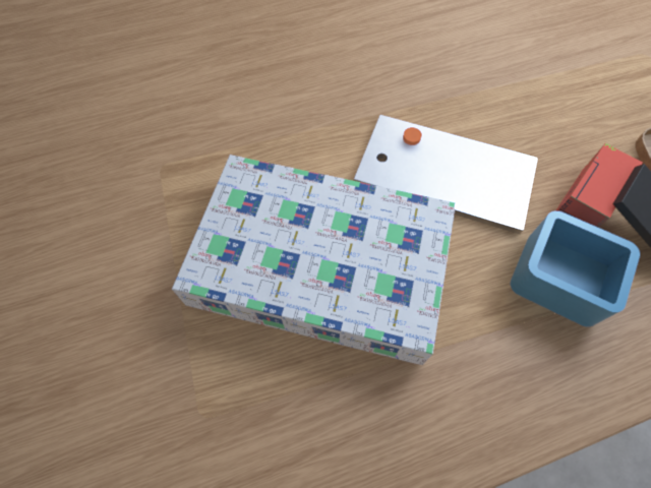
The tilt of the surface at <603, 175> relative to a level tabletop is 0°.
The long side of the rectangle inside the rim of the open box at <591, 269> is 7.5 centimeters.
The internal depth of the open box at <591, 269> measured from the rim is 4.1 centimeters.
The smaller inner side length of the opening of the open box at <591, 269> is 6.5 centimeters.
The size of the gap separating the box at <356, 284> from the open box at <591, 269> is 7.6 centimeters.
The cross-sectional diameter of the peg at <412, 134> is 2.2 centimeters.
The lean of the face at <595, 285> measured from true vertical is 89°.
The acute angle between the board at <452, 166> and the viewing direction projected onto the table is 70°.
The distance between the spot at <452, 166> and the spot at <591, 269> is 18.5 centimeters.
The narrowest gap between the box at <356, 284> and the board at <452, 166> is 1.7 centimeters.
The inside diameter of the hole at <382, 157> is 1.3 centimeters.
